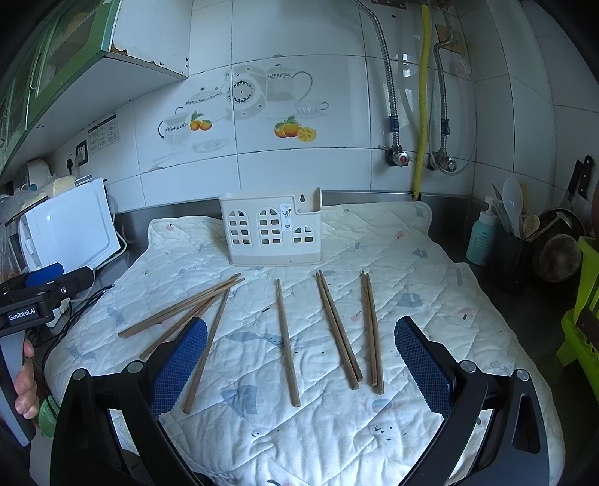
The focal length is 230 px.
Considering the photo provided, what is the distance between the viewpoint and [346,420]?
0.179m

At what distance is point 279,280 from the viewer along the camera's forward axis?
406mm

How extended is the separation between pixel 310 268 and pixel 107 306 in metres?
0.430

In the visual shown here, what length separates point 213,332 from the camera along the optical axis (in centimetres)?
29.6

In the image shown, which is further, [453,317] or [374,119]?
[374,119]

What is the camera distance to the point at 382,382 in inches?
8.30

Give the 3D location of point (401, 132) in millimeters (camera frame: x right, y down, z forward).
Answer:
(253, -301, 473)

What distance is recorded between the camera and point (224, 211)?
0.422 meters

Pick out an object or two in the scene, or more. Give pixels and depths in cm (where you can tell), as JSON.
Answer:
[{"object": "single chopstick", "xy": [287, 342], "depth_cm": 28.0}, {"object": "teal bottle", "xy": [481, 239], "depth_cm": 39.9}, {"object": "black utensil pot", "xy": [511, 258]}, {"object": "green rack", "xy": [584, 310]}]

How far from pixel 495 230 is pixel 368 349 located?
1.327ft

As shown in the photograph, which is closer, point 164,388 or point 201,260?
point 164,388

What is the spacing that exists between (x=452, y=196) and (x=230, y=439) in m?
0.688

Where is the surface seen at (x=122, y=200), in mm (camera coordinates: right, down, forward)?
(-588, -180, 589)

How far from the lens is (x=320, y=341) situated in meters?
0.280

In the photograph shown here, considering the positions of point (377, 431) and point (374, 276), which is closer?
point (377, 431)

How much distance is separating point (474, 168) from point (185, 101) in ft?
2.691

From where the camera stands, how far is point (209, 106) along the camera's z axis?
466 millimetres

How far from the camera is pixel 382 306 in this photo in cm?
33.1
